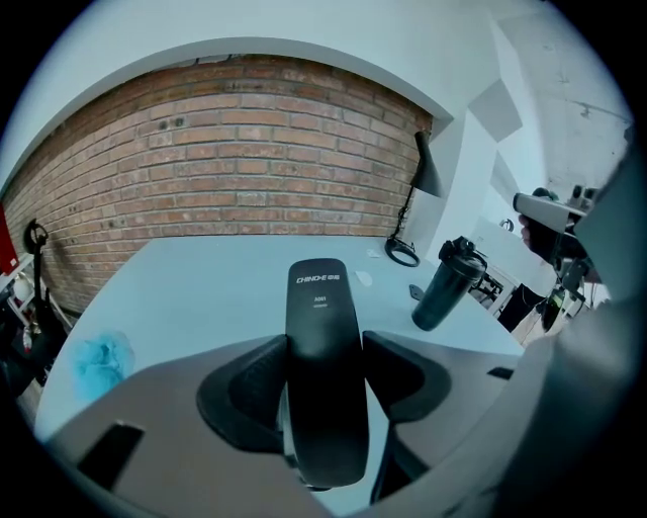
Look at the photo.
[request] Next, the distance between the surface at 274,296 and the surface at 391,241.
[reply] 22.7 inches
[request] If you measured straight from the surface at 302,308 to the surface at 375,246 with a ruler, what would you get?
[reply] 24.5 inches
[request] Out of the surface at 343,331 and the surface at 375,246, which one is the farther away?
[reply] the surface at 375,246
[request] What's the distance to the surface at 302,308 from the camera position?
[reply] 3.9 inches
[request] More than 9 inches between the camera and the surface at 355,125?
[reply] yes
